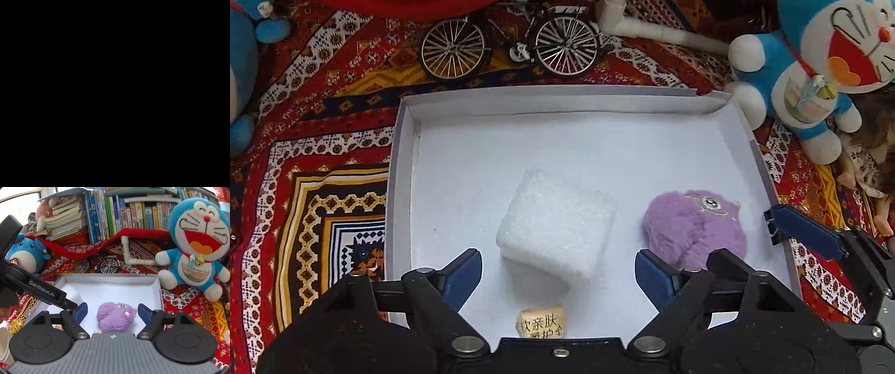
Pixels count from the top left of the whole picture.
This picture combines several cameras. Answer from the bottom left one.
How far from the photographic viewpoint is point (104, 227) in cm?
36.5

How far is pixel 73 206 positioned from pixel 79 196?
0.047 m

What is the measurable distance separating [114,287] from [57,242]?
1.027ft

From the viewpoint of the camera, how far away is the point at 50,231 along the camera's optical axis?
1.232ft

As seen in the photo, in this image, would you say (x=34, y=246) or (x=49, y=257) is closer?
(x=34, y=246)

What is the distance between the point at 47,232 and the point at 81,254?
187mm

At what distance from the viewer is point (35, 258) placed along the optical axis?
0.378m

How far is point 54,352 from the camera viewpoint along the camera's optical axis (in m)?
0.037

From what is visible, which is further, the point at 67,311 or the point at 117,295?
the point at 117,295

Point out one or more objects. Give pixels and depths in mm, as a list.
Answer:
- fuzzy purple plush [115,318]: 173 mm

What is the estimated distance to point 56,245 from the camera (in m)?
0.385

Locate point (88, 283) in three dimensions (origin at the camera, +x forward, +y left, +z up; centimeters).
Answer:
(32.5, 7.9, -1.6)

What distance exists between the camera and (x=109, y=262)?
0.378 meters

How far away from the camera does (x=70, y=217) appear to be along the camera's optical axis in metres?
0.329

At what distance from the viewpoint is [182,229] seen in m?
0.173

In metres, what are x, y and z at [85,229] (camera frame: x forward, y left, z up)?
(0.373, 0.108, 0.188)

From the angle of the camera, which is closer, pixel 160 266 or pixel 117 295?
pixel 117 295

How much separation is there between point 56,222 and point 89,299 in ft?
1.115
